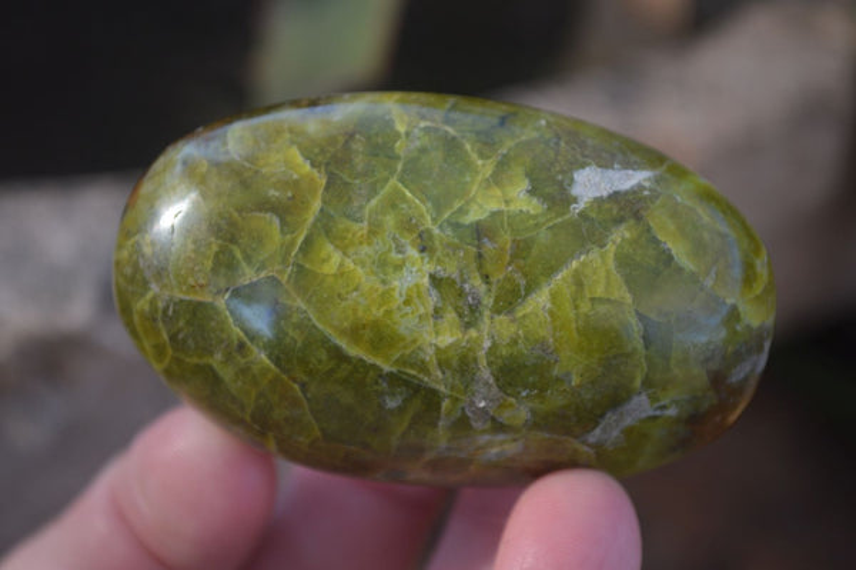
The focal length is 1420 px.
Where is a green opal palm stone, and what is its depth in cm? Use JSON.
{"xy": [445, 287], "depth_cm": 15.1}
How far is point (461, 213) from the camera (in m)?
0.153
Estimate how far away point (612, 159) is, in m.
0.158
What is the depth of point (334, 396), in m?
0.153
